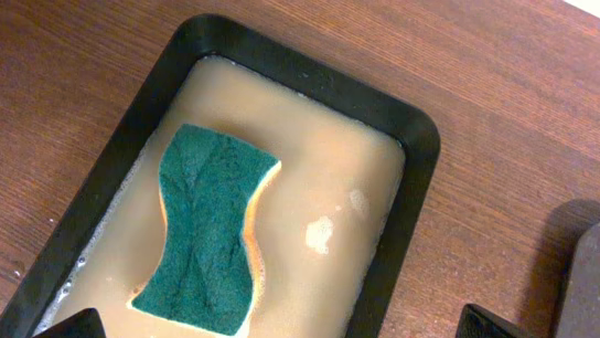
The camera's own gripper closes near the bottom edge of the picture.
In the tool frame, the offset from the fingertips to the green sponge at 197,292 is 1.8 inches to the left, 2.5 inches down and 3.4 inches forward.
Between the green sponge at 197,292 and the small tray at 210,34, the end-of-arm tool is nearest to the green sponge.
